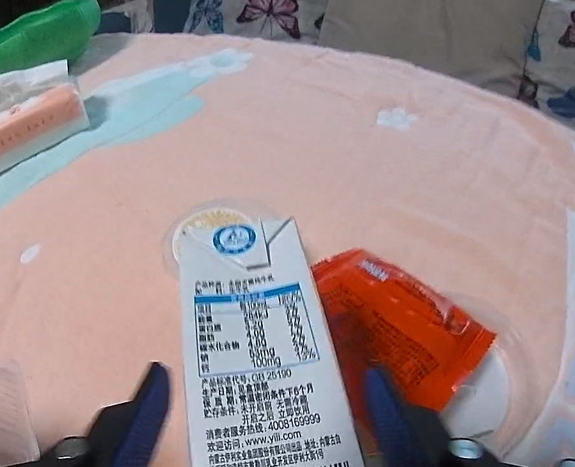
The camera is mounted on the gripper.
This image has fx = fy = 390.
Q: the camera and pixel [165, 405] more than 5cm apart?
A: Yep.
Q: the camera and the red wrapper near [399, 325] more than 30cm apart?
A: Nope.
Q: the camera and the white-and-blue milk carton near [265, 389] more than 6.2cm apart?
A: Yep.
Q: the camera and pixel [87, 261] more than 60cm apart?
A: Nope.
